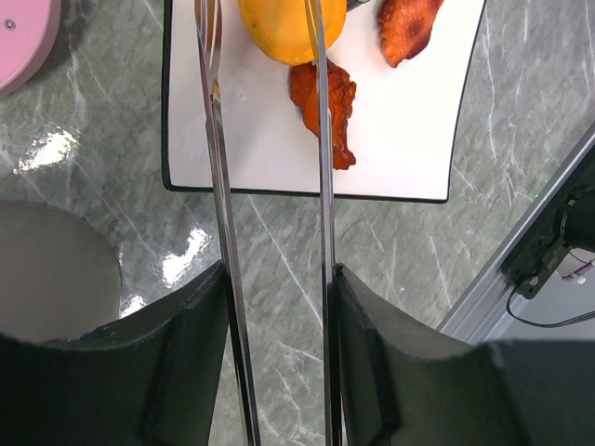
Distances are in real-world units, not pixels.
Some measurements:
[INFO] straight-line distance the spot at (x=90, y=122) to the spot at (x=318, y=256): 17.8 cm
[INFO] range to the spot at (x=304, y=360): 31.3 cm
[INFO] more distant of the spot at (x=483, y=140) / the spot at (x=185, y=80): The spot at (x=483, y=140)
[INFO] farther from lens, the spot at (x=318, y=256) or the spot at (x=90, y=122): The spot at (x=318, y=256)
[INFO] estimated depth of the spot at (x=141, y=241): 23.2 cm
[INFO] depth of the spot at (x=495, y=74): 30.7 cm
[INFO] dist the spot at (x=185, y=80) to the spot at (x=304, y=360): 23.7 cm
